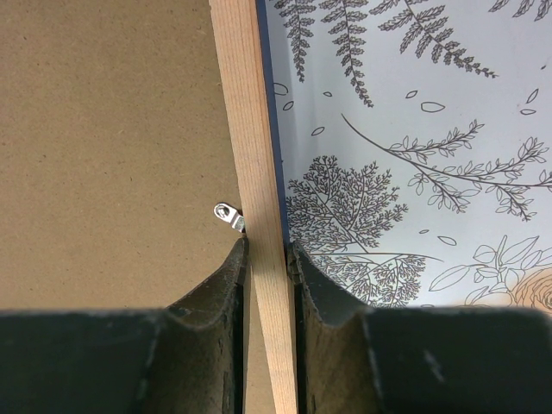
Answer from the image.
Query: Need depth of point (507,44) from the camera. (in inches) Just the number.
Result: 4.6
Query: Tell me the distance from the viewpoint to point (517,261). (in inches) Just the number.
Result: 5.8
Query: Please compare point (34,250) and point (531,241) and say which is nearer to the camera.
Result: point (531,241)
Query: Checking: how far is point (421,54) from my camera right now in inches? Just the number.
Result: 4.8
